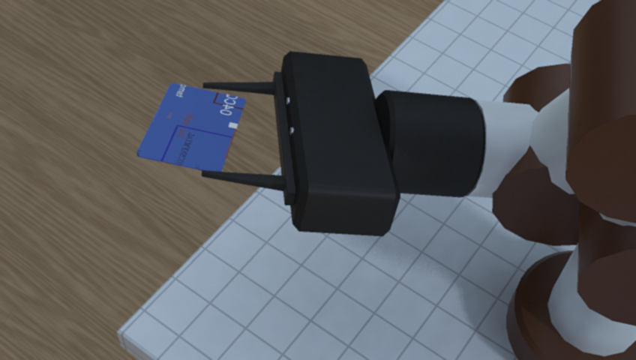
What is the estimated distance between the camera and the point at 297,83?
56.9cm

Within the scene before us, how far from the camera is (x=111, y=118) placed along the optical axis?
1.81 metres

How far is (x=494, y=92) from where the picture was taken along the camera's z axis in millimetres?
801

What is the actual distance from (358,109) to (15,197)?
4.217 ft

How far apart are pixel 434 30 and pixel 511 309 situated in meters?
0.33

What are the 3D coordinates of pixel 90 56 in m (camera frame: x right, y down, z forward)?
(-0.530, -0.287, 1.921)

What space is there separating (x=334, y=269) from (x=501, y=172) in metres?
0.18

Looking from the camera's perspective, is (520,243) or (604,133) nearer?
(604,133)

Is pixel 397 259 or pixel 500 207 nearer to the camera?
pixel 500 207

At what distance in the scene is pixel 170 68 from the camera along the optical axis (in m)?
1.91

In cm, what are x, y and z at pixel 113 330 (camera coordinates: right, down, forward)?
(-37.2, 27.4, 150.4)

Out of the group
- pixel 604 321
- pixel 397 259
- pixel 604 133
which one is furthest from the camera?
pixel 397 259

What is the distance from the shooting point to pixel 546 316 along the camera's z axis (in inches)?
24.19

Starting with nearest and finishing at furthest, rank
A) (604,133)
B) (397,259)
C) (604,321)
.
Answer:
(604,133)
(604,321)
(397,259)

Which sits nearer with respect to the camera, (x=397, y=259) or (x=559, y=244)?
(x=559, y=244)

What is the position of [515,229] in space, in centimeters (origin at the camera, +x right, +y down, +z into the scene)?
(14.2, 3.5, 59.2)

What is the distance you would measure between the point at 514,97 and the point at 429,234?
153 mm

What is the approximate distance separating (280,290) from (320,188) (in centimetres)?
18.9

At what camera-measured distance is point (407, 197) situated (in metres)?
0.72

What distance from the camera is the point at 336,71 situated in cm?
59.0

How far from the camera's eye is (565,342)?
1.977ft

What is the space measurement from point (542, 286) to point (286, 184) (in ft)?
0.79

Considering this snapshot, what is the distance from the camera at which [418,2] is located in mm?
2097
